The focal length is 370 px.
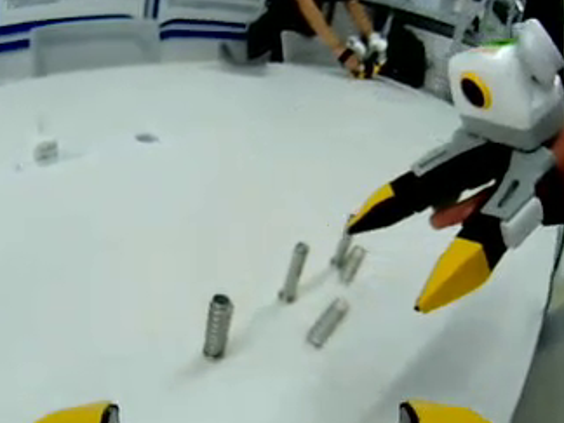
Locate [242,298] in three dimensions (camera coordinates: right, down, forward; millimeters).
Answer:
(-33, 74, 309)

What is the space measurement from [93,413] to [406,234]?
1.432 ft

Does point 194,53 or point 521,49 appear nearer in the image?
point 521,49

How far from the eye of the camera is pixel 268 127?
700 millimetres

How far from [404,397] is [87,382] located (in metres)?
0.234

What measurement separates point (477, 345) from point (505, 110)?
9.10 inches

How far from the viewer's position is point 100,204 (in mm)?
378

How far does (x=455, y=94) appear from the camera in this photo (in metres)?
0.236

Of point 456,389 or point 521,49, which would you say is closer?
point 521,49

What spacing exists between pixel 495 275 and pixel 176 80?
0.861 metres

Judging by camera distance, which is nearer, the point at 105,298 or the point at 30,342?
the point at 30,342

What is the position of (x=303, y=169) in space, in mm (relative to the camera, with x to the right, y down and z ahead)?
(33, -64, 562)

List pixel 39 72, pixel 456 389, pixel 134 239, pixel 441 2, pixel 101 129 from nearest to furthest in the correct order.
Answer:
pixel 456 389
pixel 134 239
pixel 101 129
pixel 39 72
pixel 441 2

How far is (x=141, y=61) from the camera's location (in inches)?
42.42

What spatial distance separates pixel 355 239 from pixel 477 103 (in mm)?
240

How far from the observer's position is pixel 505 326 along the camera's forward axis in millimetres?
342

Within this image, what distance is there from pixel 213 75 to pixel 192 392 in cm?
98.5

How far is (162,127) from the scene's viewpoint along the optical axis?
60.0 centimetres

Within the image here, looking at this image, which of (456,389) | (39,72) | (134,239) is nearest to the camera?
(456,389)

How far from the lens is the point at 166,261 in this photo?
32.5cm

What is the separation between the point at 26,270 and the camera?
27.1 centimetres

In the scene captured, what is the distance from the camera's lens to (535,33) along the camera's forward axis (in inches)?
6.76

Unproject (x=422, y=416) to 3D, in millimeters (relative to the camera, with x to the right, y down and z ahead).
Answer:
(42, 58, 90)
